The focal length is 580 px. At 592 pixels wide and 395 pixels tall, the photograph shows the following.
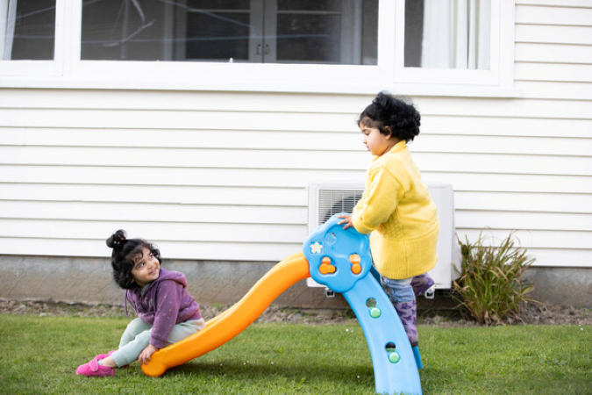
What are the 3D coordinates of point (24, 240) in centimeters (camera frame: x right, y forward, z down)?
(-218, 469, 34)

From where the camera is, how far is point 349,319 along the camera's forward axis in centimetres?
452

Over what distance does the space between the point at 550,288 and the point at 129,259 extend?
3389mm

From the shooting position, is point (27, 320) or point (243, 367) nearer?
point (243, 367)

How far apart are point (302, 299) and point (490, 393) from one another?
217cm

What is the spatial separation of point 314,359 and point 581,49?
132 inches

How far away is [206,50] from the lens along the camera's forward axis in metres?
6.80

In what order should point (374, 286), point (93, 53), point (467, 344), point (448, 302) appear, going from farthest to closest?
point (93, 53), point (448, 302), point (467, 344), point (374, 286)

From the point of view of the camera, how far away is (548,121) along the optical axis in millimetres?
4684

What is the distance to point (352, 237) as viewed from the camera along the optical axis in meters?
2.81

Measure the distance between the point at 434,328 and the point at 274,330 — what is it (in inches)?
45.0

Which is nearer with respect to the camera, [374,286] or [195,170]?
[374,286]

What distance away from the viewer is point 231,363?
321 cm

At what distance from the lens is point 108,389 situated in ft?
8.82

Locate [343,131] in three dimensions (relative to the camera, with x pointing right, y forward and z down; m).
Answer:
(0.38, 4.69, -0.53)

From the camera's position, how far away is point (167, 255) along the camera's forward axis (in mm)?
4676

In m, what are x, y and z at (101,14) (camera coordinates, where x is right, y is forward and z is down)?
(-2.06, 6.17, -1.94)

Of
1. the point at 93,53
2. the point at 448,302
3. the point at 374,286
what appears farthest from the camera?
the point at 93,53

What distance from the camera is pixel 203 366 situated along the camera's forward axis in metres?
3.17

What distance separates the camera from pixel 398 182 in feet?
8.48

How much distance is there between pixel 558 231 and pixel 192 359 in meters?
3.14

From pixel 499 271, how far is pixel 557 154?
117 cm

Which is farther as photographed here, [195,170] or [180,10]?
[180,10]
